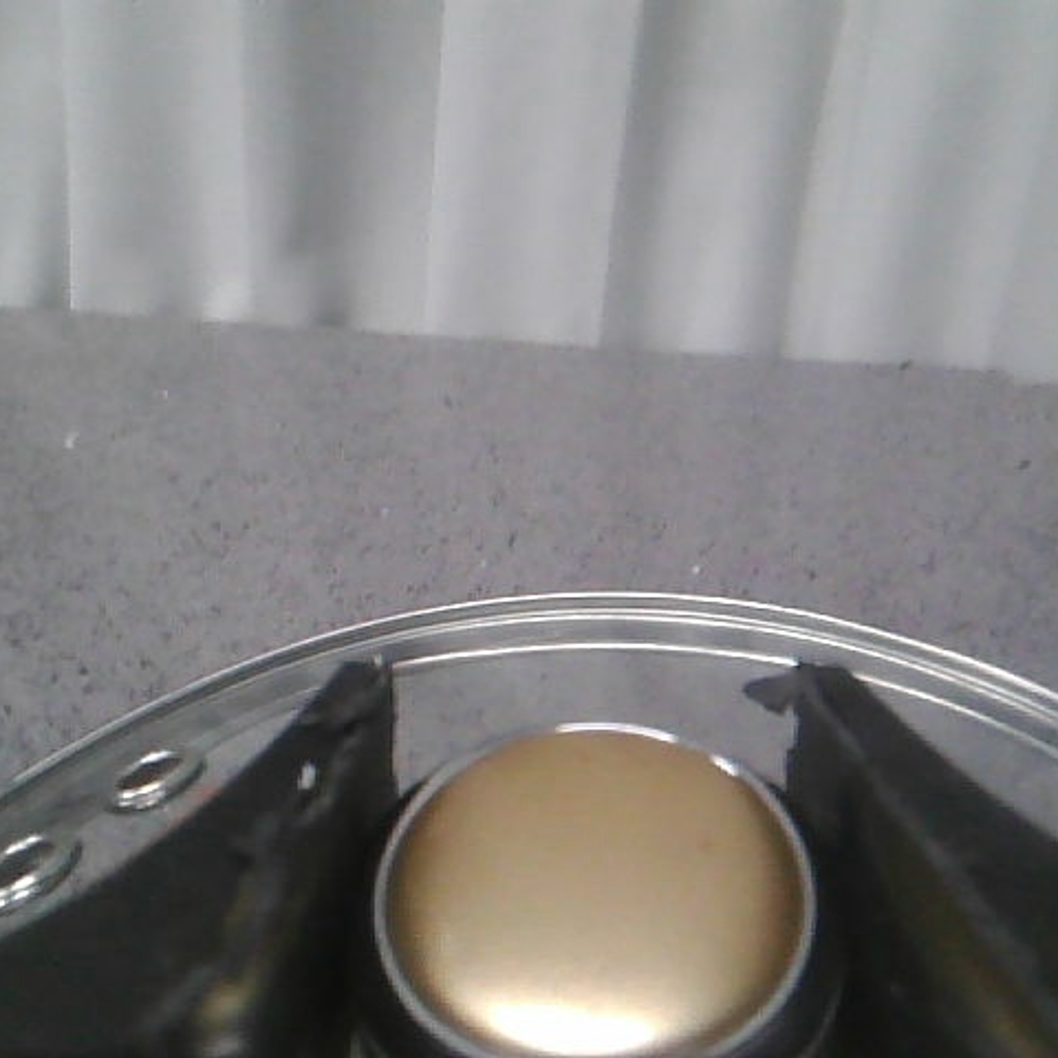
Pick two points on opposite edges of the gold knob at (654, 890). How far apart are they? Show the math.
Actual size ~ 3.8 cm
Edges: (373, 890), (818, 890)
Size in pixels = 818 - 373 = 445 px
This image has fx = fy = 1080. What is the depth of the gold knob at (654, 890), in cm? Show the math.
Depth = focal length * actual size / size in pixels = 1080 * 3.8 / 445 = 9.2 cm
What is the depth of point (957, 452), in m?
0.469
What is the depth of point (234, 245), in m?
0.546
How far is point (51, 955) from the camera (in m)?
0.075
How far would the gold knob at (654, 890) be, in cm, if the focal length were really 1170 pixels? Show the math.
Depth = focal length * actual size / size in pixels = 1170 * 3.8 / 445 = 10.0 cm
